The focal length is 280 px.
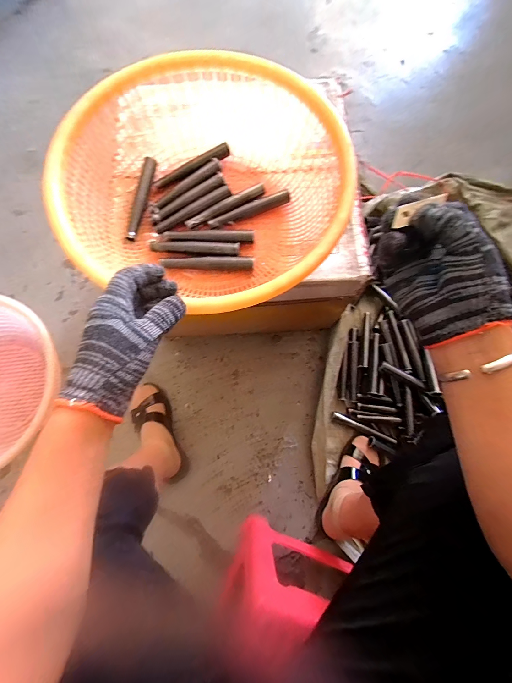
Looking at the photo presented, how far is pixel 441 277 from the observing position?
0.243 metres

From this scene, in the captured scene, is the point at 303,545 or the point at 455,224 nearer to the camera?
the point at 455,224

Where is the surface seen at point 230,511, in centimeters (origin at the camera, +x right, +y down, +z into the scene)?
(-6.0, 39.5, 66.1)

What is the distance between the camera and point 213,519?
656mm

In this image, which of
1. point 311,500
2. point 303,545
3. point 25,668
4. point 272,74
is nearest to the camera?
point 25,668

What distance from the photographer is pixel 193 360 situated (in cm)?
75.1

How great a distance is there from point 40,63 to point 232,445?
4.479 ft

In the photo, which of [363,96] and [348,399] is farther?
[363,96]

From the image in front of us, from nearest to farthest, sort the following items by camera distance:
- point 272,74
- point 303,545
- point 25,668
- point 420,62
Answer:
point 25,668
point 272,74
point 303,545
point 420,62

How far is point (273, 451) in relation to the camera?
699 mm

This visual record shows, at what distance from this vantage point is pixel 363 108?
3.040ft

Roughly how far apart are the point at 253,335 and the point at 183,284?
32.5 centimetres

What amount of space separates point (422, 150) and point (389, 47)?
42.9 cm

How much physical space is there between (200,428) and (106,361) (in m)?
0.521

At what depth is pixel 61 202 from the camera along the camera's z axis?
0.374m

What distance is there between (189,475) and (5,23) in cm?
158.1

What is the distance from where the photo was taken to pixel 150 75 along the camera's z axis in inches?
16.95

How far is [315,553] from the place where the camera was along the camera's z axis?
58.7cm

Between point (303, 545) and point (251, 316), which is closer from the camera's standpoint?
point (303, 545)

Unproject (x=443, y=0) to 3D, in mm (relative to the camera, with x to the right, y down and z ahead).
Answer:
(643, -1169, 975)

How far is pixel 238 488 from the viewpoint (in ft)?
2.213

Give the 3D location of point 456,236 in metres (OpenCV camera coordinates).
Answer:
(0.158, -0.083, 0.225)

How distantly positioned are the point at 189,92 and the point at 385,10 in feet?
3.505
